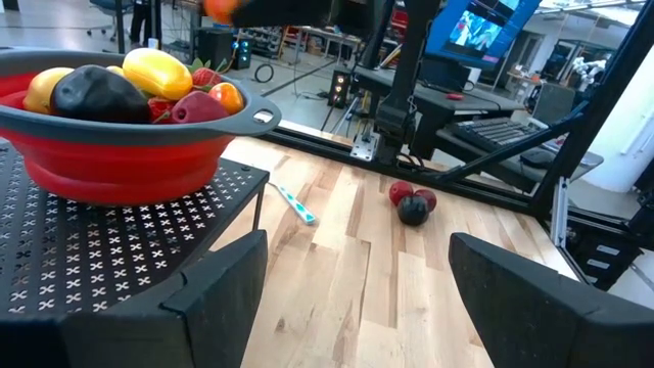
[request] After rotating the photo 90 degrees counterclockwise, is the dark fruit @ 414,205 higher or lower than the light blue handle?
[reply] higher
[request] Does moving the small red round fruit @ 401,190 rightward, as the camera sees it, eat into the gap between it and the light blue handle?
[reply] no
